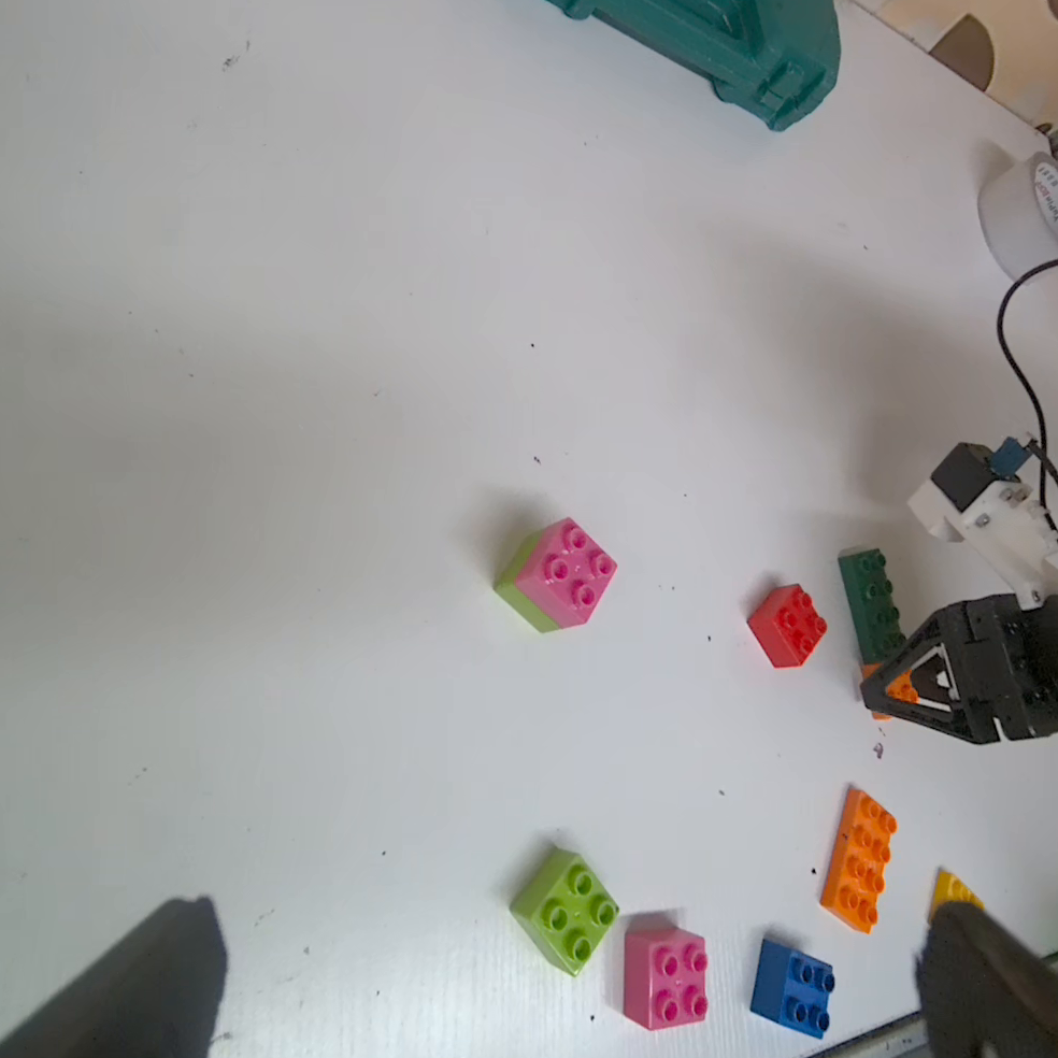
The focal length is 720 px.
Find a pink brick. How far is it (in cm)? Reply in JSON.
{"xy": [663, 955], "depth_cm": 31.1}
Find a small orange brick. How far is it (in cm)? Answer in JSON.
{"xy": [849, 897], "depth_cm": 38.2}
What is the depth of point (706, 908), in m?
0.350
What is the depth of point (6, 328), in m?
0.248
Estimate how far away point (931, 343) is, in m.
0.557
